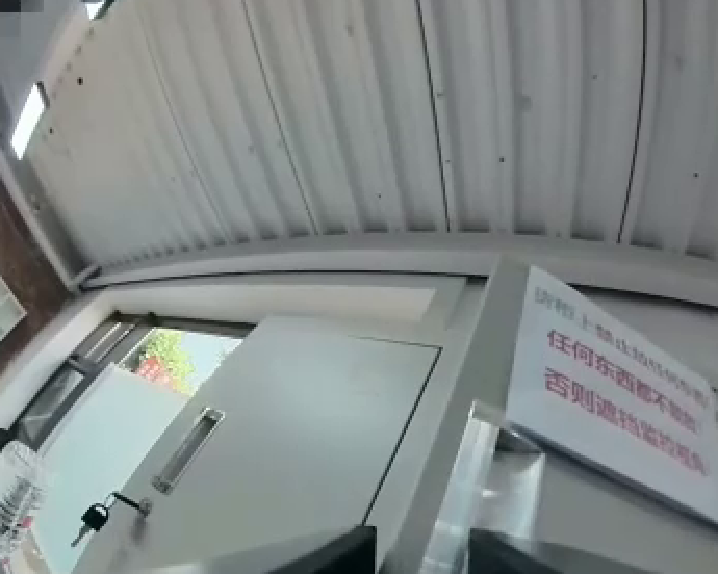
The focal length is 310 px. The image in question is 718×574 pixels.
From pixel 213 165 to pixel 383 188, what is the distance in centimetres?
108.5

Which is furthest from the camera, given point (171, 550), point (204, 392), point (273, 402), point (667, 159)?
point (667, 159)

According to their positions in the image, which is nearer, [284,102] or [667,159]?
[667,159]

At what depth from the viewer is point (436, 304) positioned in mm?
1171

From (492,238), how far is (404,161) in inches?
19.57

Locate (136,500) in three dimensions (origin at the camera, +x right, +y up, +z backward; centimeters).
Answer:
(-25.1, -20.4, -25.9)

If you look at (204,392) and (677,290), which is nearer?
(204,392)

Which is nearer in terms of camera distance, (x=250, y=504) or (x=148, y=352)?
(x=250, y=504)

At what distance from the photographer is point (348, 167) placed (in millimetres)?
1511

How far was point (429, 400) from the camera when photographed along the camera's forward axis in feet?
0.89

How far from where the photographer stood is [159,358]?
2.23 m

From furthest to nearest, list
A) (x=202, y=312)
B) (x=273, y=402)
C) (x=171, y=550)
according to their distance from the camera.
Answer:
(x=202, y=312) > (x=273, y=402) > (x=171, y=550)

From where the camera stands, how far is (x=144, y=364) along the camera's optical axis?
7.356 feet

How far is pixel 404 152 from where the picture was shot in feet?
4.44

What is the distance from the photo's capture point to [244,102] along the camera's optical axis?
1.55m

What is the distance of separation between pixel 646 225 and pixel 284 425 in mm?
1415

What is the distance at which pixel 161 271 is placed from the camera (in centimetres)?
249.6

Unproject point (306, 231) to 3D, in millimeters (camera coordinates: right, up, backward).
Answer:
(-290, 310, -1833)

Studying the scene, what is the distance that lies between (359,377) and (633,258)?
3.977 feet

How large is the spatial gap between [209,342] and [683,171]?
105.29 inches

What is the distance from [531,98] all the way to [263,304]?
163.0 cm

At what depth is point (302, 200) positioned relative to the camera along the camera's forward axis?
1730 millimetres

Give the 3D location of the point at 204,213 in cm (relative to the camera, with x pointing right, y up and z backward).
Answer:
(-103.6, 52.6, -215.4)
